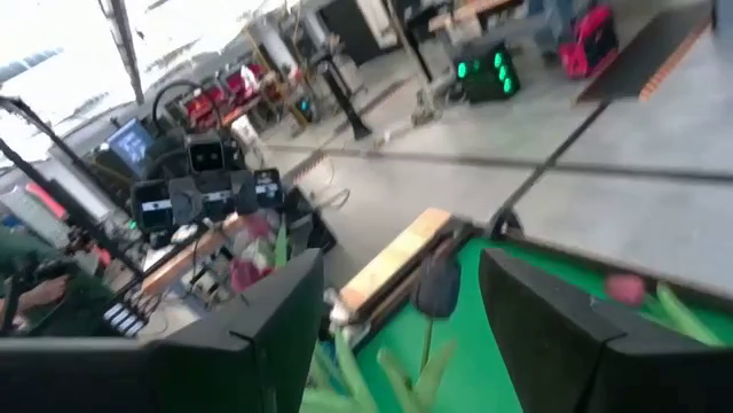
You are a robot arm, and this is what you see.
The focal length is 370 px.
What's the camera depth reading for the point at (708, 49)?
About 2.29 metres
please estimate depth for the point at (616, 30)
About 3.14 metres
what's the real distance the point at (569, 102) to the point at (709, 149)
About 1.10 metres
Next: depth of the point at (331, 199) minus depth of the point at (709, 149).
About 1.88 metres
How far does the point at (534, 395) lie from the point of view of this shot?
About 0.08 metres
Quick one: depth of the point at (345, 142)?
About 4.69 metres
